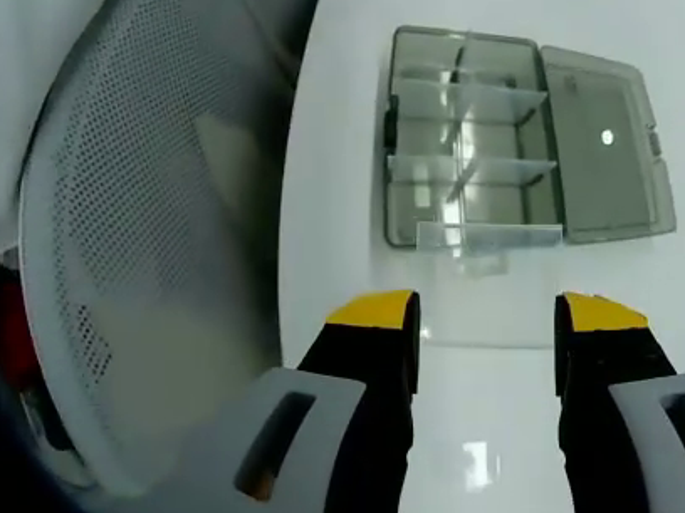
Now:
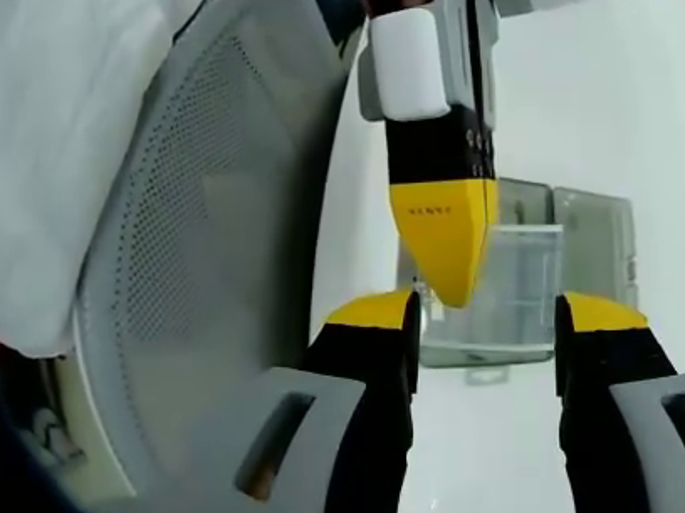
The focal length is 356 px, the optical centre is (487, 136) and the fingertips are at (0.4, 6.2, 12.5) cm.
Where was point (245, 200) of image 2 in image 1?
[210, 116]
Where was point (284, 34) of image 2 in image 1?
out of view
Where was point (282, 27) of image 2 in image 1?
out of view
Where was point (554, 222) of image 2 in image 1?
[549, 86]
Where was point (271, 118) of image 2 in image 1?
[240, 17]
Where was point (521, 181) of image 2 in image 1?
[502, 39]
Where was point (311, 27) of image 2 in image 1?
out of view
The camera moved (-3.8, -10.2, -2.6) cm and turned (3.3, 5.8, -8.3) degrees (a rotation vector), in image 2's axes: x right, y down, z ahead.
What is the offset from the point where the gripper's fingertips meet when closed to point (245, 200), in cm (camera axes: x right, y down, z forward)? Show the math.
In image 1: (210, 116)
Lens distortion: too large to triangulate
Estimated depth ≈ 21.3 cm
Right of the camera ≈ -17.6 cm
Down from the camera ≈ 4.6 cm
From the fingertips = (right, down, depth) − fingertips = (-17.6, 4.6, 21.3) − (0.4, 6.2, 12.5) = (-18.0, -1.6, 8.8) cm
Between the fingers? no
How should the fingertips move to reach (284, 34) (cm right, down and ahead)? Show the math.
In image 1: out of view, so can't triangulate
Estimated depth ≈ 22.9 cm
Right of the camera ≈ -15.3 cm
Down from the camera ≈ -7.7 cm
From the fingertips = (right, down, depth) − fingertips = (-15.3, -7.7, 22.9) − (0.4, 6.2, 12.5) = (-15.7, -13.9, 10.4) cm
Between the fingers? no
